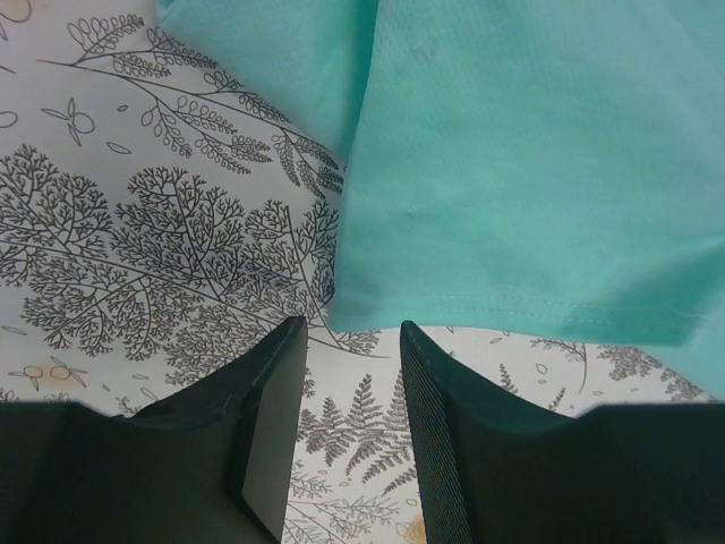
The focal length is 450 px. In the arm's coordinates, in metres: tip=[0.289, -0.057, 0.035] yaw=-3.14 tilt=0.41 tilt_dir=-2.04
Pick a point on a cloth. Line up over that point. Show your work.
Cloth: at (582, 108)
Going straight down, the gripper lands at: (340, 301)
Gap right in the picture ≈ 0.077 m
Gap up in the picture ≈ 0.068 m
Picture right, in the arm's axes = (cos(yaw), sin(yaw)) = (cos(-3.14), sin(-3.14)) = (-1.000, -0.002)
Picture up, in the arm's axes = (-sin(yaw), cos(yaw)) = (0.002, -1.000)
Move = gap right × picture right + gap up × picture up = 0.077 × (-1.000, -0.002) + 0.068 × (0.002, -1.000) = (-0.077, -0.068) m
Target = tip + move = (0.289, -0.057) + (-0.077, -0.068) = (0.212, -0.125) m
Length of the move = √((-0.077)² + (-0.068)²) = 0.103 m
Lined up to begin with (within 0.02 m)? 0.103 ≥ 0.02, so no
